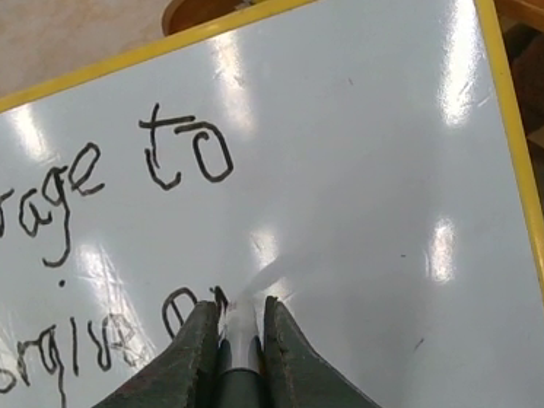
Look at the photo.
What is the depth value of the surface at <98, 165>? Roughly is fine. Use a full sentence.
The surface at <98, 165> has a depth from the camera of 10 inches.
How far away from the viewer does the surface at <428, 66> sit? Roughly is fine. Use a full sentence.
The surface at <428, 66> sits 8 inches from the camera.
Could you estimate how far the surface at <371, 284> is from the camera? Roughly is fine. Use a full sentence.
The surface at <371, 284> lies at roughly 9 inches from the camera.
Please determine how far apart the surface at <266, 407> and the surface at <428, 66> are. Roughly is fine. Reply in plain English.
Straight-line distance, the surface at <266, 407> to the surface at <428, 66>: 6 inches.
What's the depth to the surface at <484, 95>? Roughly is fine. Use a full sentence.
The distance from the camera to the surface at <484, 95> is 8 inches.
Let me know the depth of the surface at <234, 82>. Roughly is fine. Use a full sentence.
The distance between the lens and the surface at <234, 82> is 9 inches.
